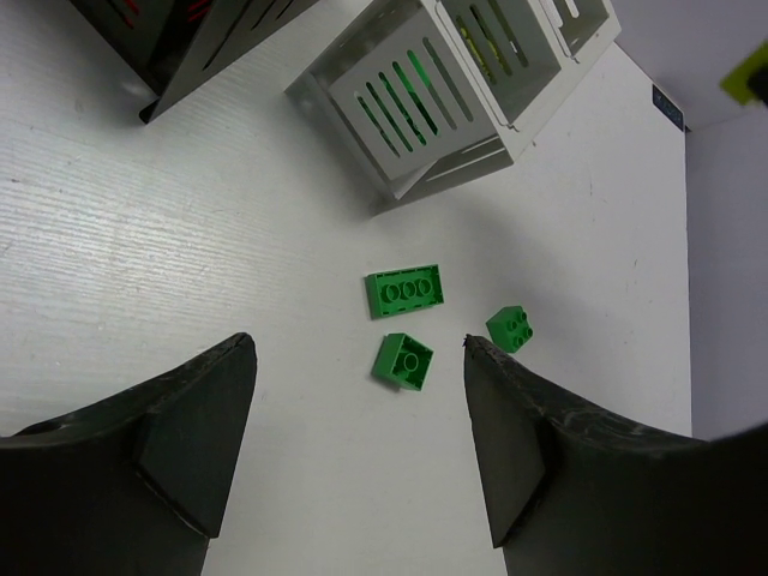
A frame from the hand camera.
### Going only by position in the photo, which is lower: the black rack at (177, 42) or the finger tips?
The finger tips.

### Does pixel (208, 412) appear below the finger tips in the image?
Yep.

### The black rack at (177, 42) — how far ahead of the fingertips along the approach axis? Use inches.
6.2

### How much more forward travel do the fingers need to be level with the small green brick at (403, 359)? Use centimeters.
9.4

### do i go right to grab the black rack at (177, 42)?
Nope.

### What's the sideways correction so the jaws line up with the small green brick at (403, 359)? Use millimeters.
right: 25

